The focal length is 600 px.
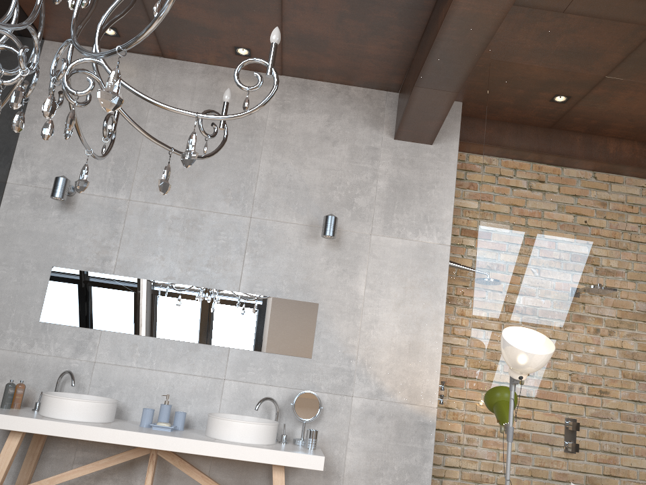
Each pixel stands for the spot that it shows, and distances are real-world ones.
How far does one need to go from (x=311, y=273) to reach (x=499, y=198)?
1.36m

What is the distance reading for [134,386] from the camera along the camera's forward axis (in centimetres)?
394

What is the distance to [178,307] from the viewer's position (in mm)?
4067

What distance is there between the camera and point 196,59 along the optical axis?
4.43 meters

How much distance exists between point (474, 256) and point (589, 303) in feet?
3.99

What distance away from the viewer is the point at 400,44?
3.90m

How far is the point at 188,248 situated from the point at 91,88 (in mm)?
2304

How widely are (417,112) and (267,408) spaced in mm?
2233

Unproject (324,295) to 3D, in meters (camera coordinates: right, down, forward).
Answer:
(0.01, 0.37, 4.16)

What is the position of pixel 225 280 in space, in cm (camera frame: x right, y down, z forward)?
(-68, 26, 414)

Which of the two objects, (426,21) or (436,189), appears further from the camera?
(436,189)

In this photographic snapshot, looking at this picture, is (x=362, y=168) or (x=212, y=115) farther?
(x=362, y=168)

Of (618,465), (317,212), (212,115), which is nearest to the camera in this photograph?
(212,115)

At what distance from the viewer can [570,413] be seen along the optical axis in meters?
3.46

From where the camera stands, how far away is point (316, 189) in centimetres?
432

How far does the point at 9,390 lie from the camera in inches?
142

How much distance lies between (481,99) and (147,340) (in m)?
2.96

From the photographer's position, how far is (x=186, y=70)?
4.46 metres

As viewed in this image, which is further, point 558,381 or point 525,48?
point 525,48

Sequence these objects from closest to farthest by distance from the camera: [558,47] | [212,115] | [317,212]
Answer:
[212,115] → [558,47] → [317,212]

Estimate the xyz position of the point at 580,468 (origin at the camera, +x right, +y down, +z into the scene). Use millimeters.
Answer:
(1462, 1279, 3400)

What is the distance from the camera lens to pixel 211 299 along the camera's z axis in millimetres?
4095

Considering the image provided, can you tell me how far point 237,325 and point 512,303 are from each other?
179 centimetres
